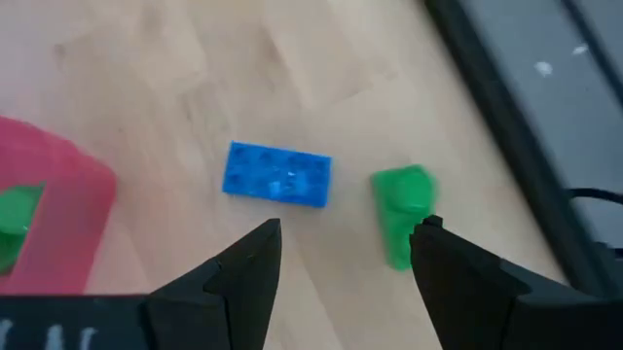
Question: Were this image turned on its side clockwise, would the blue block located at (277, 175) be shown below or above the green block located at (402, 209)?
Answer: above

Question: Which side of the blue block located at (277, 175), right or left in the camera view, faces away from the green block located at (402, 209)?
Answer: left

